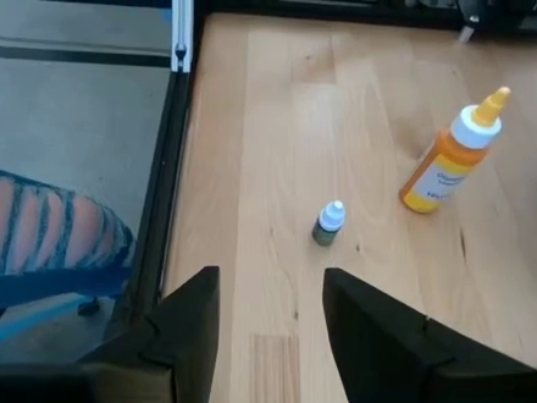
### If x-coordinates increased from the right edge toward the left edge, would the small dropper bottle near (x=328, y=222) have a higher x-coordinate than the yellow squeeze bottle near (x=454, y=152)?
Yes

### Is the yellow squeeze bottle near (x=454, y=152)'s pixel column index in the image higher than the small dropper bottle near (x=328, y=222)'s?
Yes

